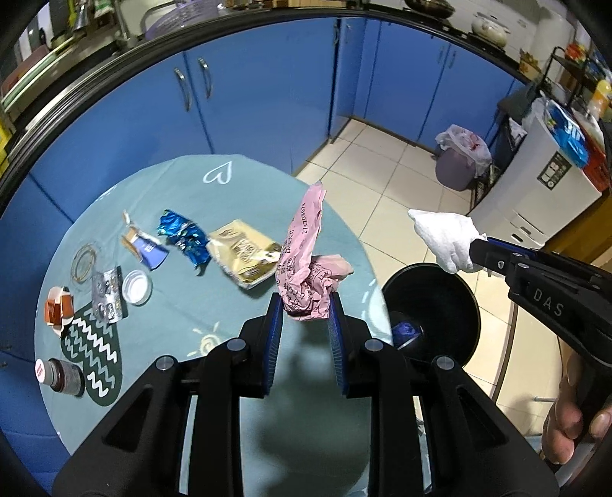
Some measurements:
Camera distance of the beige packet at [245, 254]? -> The depth of the beige packet at [245, 254] is 21.9 centimetres.
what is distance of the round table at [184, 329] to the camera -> The range from the camera to the round table at [184, 329] is 20.1 centimetres.
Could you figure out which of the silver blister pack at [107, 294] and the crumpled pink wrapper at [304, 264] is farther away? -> In terms of distance to the camera, between the silver blister pack at [107, 294] and the crumpled pink wrapper at [304, 264] the larger belongs to the silver blister pack.
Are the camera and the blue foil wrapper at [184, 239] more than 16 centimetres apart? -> Yes.
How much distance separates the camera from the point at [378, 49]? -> The camera's distance to the point at [378, 49] comes out to 88.0 centimetres.
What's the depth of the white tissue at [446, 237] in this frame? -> Along the camera's viewing axis, the white tissue at [446, 237] is 15.1 centimetres out.
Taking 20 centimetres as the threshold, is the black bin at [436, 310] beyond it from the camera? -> Yes.
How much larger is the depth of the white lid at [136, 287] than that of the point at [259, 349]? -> Seen from the camera, the white lid at [136, 287] lies further off than the point at [259, 349] by about 13.8 centimetres.
